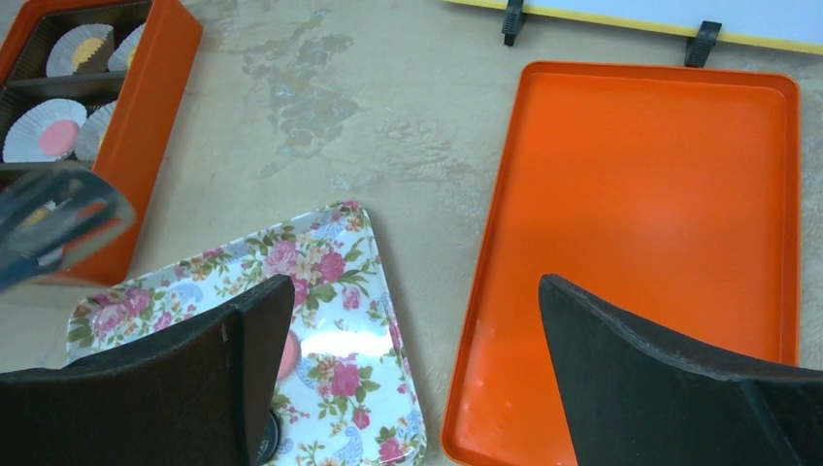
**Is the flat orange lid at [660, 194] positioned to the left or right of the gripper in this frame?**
Right.

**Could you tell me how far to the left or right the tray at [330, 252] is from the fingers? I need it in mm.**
Left by 73 mm.

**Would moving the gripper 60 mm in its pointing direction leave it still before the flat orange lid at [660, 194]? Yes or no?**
Yes.

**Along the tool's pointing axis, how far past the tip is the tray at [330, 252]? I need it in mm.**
132 mm.

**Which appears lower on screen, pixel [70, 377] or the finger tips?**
Pixel [70, 377].

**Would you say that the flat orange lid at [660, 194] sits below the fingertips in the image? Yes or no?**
No.

